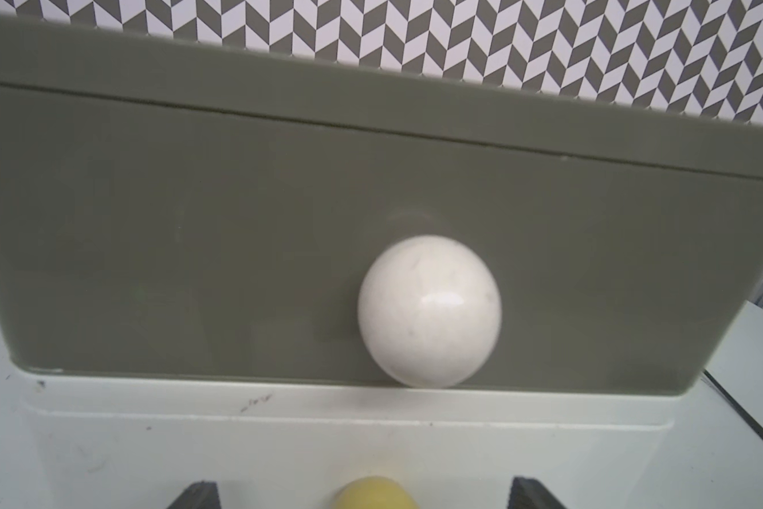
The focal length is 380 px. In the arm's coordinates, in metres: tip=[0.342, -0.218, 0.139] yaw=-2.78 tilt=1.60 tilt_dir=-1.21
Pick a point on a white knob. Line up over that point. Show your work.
White knob: pixel (429, 296)
Going straight down, the gripper lands at: (347, 488)
Gap right in the image ≈ 0.010 m
Gap up in the image ≈ 0.003 m
Image right, in the arm's axes = (cos(yaw), sin(yaw)) = (cos(-2.78), sin(-2.78)) = (-0.935, -0.354)
Image up, in the arm's axes = (-sin(yaw), cos(yaw)) = (0.354, -0.935)
Move = gap right · image right + gap up · image up = 0.010 · (-0.935, -0.354) + 0.003 · (0.354, -0.935) = (-0.008, -0.006) m
Target = tip + move = (0.342, -0.218) + (-0.008, -0.006) = (0.334, -0.224) m
Distance to move = √((-0.008)² + (-0.006)²) = 0.010 m
Lined up before moving (within 0.02 m)? 0.010 < 0.02, so yes
